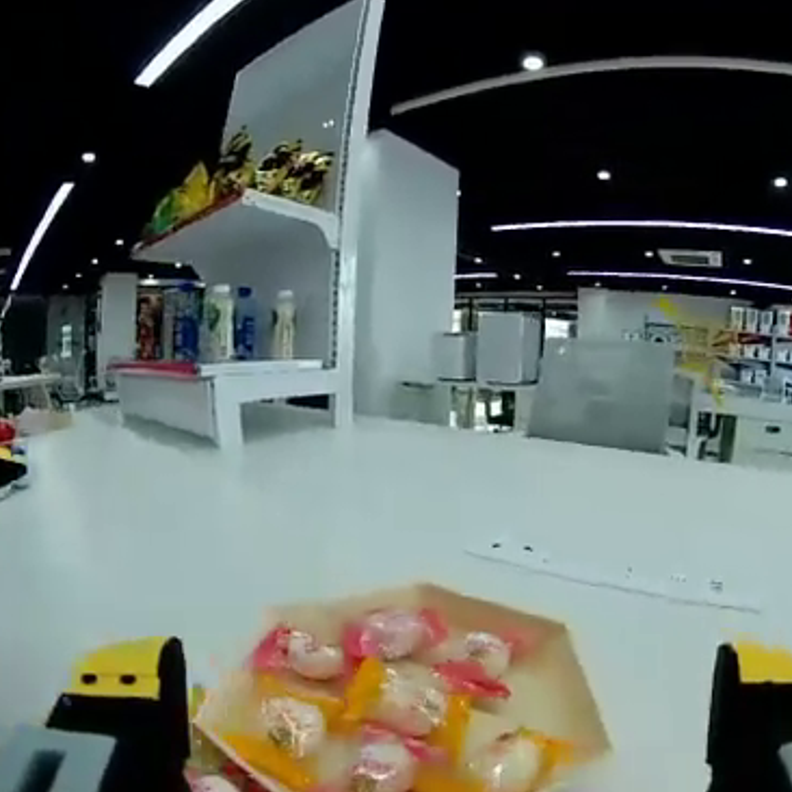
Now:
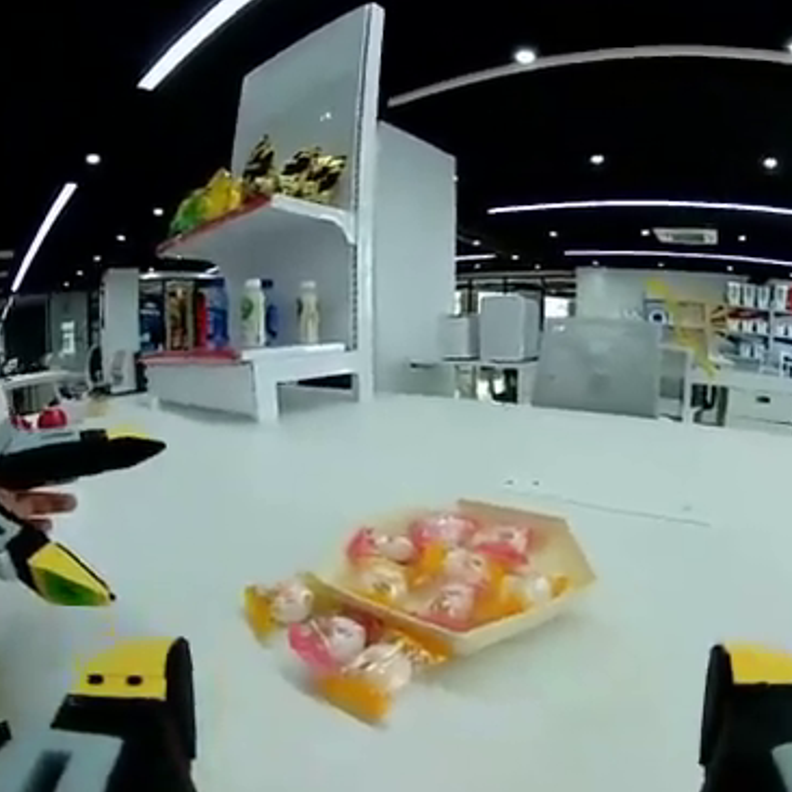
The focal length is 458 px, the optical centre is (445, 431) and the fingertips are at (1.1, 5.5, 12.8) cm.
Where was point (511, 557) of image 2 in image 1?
[484, 687]
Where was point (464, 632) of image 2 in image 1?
out of view
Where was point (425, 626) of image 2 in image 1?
out of view
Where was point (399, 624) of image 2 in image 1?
out of view
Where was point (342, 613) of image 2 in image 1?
[221, 777]
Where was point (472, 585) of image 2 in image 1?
[421, 739]
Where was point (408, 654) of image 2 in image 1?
out of view
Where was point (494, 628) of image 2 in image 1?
out of view
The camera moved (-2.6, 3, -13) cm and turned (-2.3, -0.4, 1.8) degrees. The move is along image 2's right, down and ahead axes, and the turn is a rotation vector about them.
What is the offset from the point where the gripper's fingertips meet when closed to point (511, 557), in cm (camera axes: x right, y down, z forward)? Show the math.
Match in image 1: (484, 687)
Lens distortion: too large to triangulate
Depth ≈ 36.4 cm
Right of the camera ≈ 5.5 cm
Down from the camera ≈ 10.4 cm
Offset = (right, down, depth) - fingertips = (5.5, 10.4, 36.4) - (1.1, 5.5, 12.8) = (4.4, 4.9, 23.6) cm
Is that point where the fingertips would close? no
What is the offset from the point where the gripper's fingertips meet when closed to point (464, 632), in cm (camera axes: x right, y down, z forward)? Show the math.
Match in image 1: out of view, so can't triangulate
Depth ≈ 26.2 cm
Right of the camera ≈ 1.2 cm
Down from the camera ≈ 12.4 cm
Offset = (right, down, depth) - fingertips = (1.2, 12.4, 26.2) - (1.1, 5.5, 12.8) = (0.1, 6.9, 13.4) cm
Is that point where the fingertips would close? no
